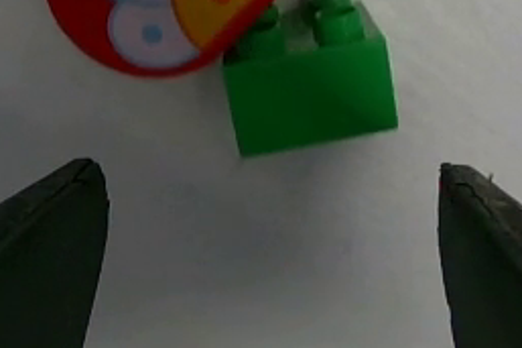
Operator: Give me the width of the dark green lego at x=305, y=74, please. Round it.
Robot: around 0.03 m
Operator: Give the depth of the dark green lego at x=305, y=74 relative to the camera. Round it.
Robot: around 0.15 m
